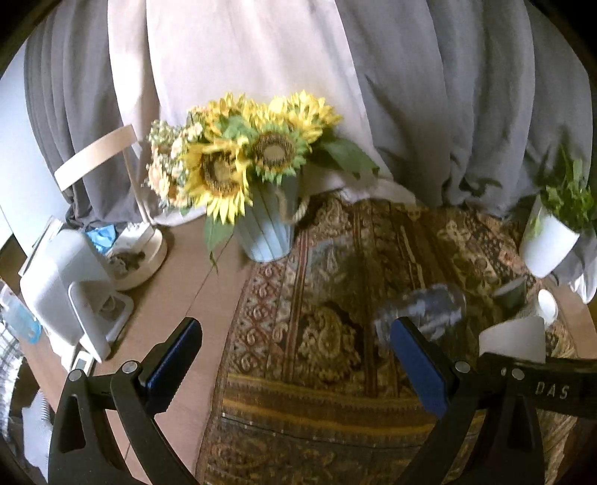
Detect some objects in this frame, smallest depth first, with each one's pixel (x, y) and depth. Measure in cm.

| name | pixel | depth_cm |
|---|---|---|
| yellow sunflower | [277, 151] | 22.5 |
| clear plastic container | [435, 308] | 22.8 |
| yellow sunflower | [259, 116] | 22.9 |
| patterned brown tablecloth | [306, 392] | 23.6 |
| yellow sunflower | [217, 181] | 23.7 |
| yellow sunflower | [310, 114] | 26.6 |
| white plant pot | [262, 233] | 35.2 |

